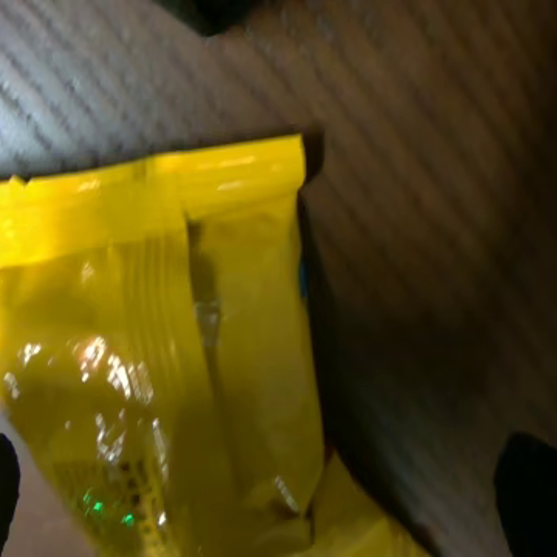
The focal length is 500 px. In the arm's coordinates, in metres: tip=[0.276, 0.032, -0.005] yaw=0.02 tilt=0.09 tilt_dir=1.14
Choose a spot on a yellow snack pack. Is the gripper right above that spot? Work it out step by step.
Yellow snack pack: pixel (104, 277)
Going straight down, the gripper lands at: (243, 423)
Error right in the picture ≈ -0.023 m
Error up in the picture ≈ 0.035 m
Picture right, in the arm's axes = (cos(yaw), sin(yaw)) = (cos(0.02), sin(0.02)) = (1.000, 0.020)
Picture up, in the arm's axes = (-sin(yaw), cos(yaw)) = (-0.020, 1.000)
Move = error right * picture right + error up * picture up = -0.023 * (1.000, 0.020) + 0.035 * (-0.020, 1.000) = (-0.024, 0.035) m
Target = tip + move = (0.276, 0.032) + (-0.024, 0.035) = (0.252, 0.067) m
Distance to move = sqrt((-0.024)^2 + 0.035^2) = 0.042 m
Lined up (within 0.02 m)? 0.042 >= 0.02, so no
